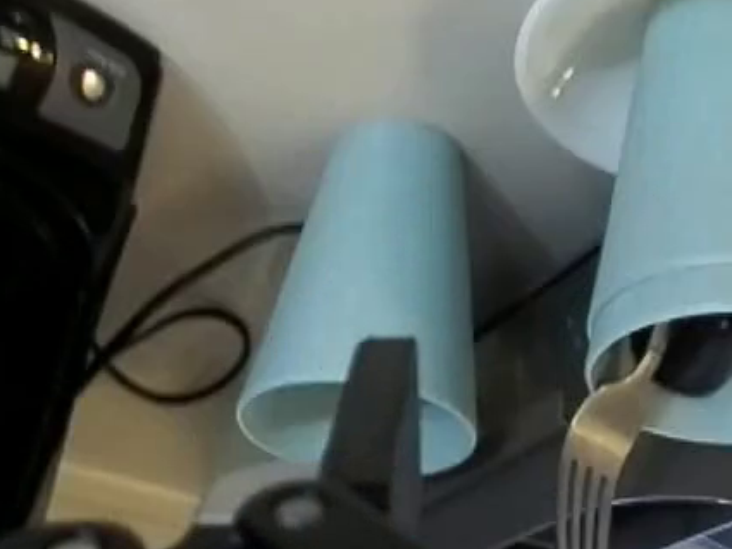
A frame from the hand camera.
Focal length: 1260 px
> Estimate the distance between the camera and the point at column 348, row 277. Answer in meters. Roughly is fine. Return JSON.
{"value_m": 0.47}
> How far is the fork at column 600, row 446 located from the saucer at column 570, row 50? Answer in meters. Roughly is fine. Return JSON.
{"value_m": 0.14}
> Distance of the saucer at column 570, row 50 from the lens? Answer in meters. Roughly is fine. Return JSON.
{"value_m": 0.43}
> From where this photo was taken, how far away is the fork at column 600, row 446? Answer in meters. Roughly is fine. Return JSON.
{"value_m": 0.38}
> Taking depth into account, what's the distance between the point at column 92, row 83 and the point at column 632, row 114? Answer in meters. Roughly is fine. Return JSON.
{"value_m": 0.20}
